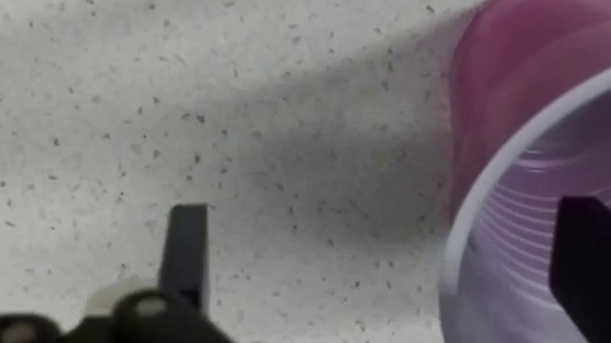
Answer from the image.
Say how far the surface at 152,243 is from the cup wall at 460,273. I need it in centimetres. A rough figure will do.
16 cm
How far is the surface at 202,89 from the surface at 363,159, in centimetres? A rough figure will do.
6 cm
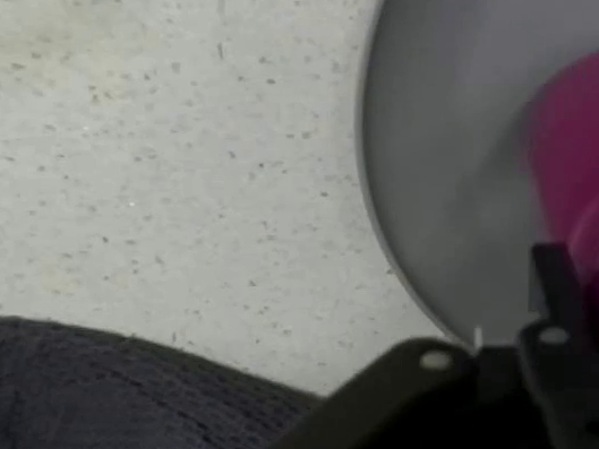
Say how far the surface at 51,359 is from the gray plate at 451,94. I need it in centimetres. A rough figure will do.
18 cm
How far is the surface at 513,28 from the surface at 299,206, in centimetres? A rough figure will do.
9 cm
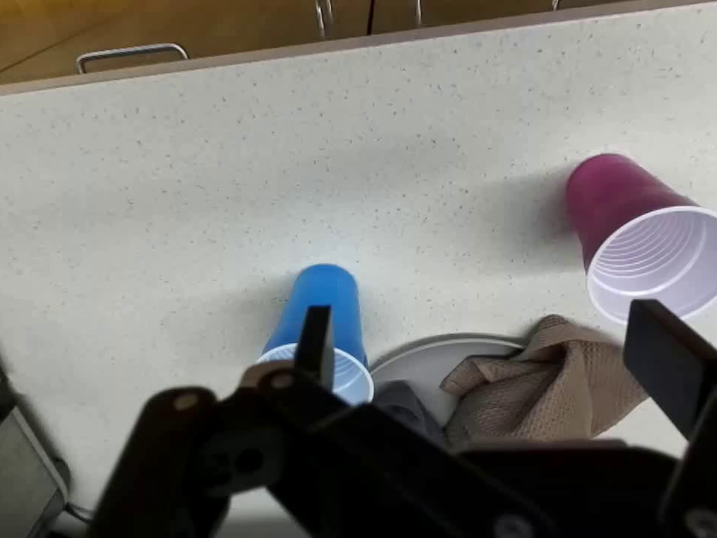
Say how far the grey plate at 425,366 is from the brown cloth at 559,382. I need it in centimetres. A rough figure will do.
14 cm
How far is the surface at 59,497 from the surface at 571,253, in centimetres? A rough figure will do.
63 cm
